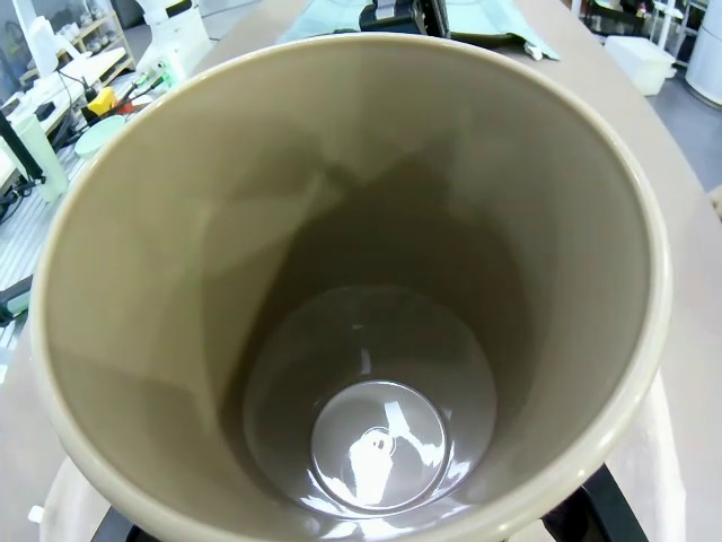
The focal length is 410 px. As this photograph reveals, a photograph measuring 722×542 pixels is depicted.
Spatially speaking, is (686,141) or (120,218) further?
(686,141)

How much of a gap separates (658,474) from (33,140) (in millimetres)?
860

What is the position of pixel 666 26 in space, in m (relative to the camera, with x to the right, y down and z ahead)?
(2.039, -1.725, 1.829)

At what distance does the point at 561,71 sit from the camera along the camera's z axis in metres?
0.39

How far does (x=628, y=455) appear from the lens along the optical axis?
0.534ft

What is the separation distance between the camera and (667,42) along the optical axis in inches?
79.58

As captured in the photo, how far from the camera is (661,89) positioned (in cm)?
198.1

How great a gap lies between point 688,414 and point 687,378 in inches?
0.91

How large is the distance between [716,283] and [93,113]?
0.99 metres

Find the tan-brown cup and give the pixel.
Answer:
(361, 340)

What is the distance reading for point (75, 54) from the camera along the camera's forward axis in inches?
35.13

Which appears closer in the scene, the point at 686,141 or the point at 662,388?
the point at 662,388

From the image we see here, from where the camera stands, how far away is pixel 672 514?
146mm

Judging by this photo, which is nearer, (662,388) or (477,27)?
(662,388)

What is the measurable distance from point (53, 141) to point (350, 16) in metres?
0.65

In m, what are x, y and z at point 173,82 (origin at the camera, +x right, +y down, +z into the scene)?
(-0.411, -0.421, 0.735)

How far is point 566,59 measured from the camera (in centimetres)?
41.0

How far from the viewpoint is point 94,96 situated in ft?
2.19
